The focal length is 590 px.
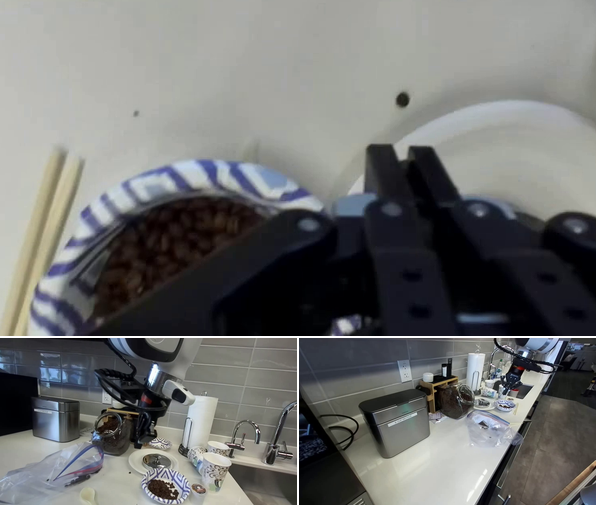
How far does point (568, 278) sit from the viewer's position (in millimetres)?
99

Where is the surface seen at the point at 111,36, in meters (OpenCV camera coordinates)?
(-0.088, -0.062, 0.272)

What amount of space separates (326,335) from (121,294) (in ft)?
0.59

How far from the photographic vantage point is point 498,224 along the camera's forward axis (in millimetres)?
124

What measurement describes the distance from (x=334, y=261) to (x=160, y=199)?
15.4 cm

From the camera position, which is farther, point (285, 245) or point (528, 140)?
point (528, 140)

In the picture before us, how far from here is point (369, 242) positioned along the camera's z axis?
0.11 metres

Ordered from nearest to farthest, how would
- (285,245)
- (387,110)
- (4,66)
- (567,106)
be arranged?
1. (285,245)
2. (4,66)
3. (387,110)
4. (567,106)

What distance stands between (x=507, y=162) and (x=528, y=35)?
0.237ft

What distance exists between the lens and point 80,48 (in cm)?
27.0

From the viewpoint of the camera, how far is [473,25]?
1.043ft

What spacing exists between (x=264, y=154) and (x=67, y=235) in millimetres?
104

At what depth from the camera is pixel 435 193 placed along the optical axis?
14.0cm

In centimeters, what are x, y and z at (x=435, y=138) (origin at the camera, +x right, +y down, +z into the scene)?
(7.2, -1.6, 30.9)

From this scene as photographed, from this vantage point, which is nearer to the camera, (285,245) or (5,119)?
(285,245)

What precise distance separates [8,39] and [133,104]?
0.201ft

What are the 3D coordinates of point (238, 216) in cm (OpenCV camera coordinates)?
(-2.9, 2.3, 28.7)

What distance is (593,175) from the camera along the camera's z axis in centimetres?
33.9

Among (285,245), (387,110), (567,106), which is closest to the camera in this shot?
(285,245)

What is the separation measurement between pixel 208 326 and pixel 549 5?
304 mm

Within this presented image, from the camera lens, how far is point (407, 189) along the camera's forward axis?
0.14 metres

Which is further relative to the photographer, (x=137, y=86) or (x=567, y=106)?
(x=567, y=106)

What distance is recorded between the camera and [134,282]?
28.2 centimetres
